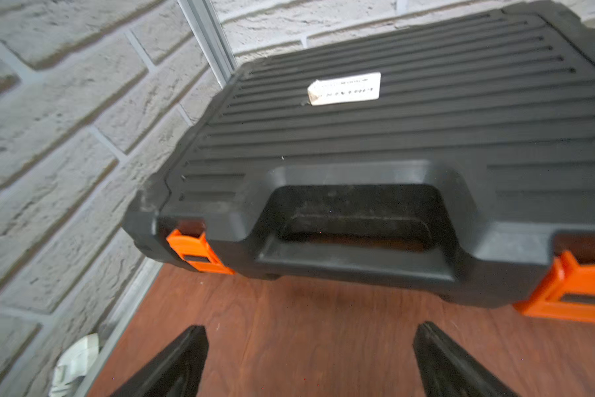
Query: does the gripper need to shift left to line up with the white label at x=353, y=88
(Y/N)
Result: N.
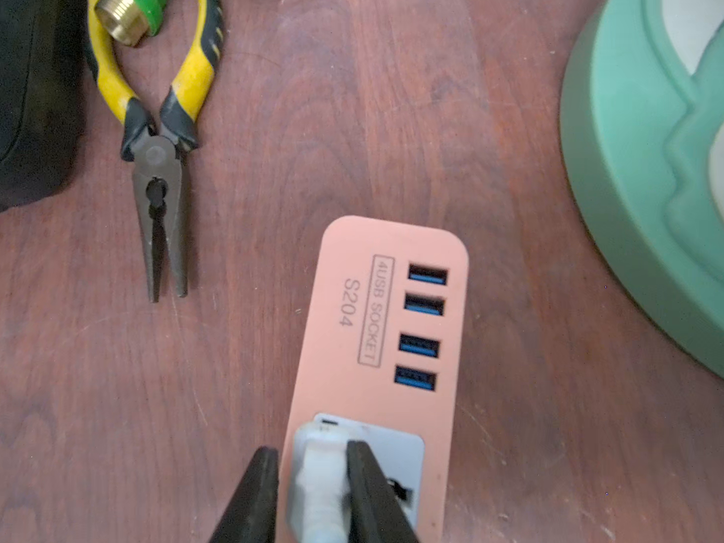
Query: does the gripper need to shift left to line up with the peach power strip at x=378, y=371
(Y/N)
Result: N.
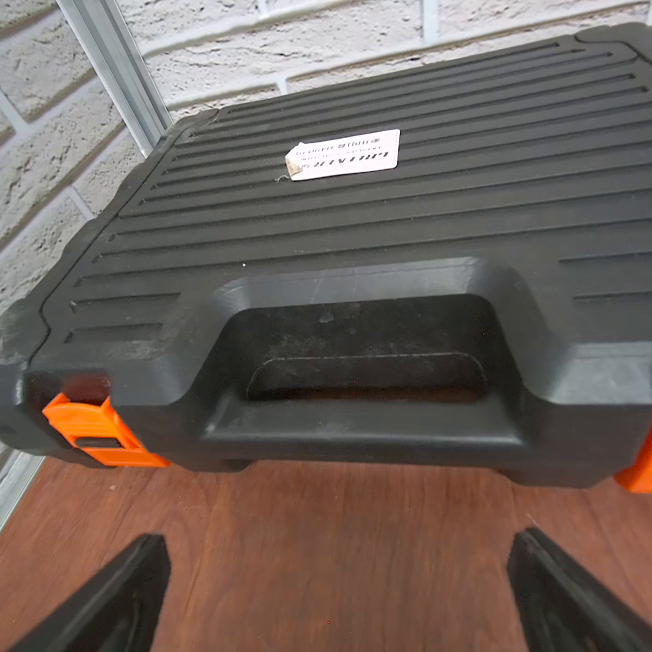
Query: does the gripper need to shift left to line up with the white label at x=365, y=152
(Y/N)
Result: N.
